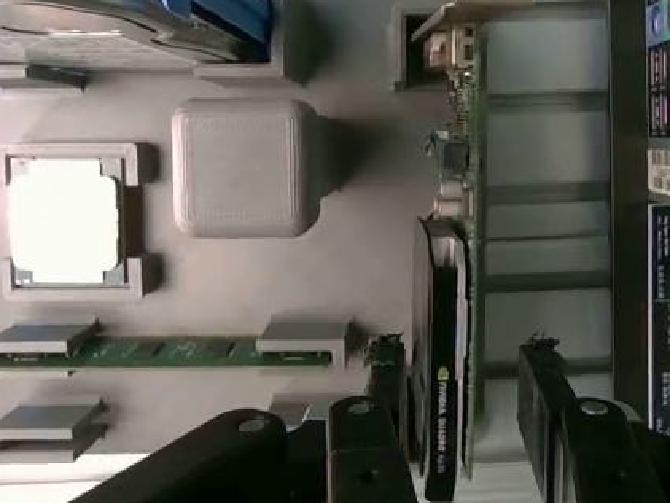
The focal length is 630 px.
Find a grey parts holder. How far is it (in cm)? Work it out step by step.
Position in the image: (250, 158)
Edges: (254, 99), (254, 236)
Size in pixels = 236 - 99 = 137 px
Physical size ≈ 2.8 cm
Depth = focal length * physical size / size in pixels = 630 * 2.8 / 137 = 12.9 cm
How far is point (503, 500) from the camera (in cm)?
28.7
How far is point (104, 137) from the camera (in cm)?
26.6
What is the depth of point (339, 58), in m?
0.267
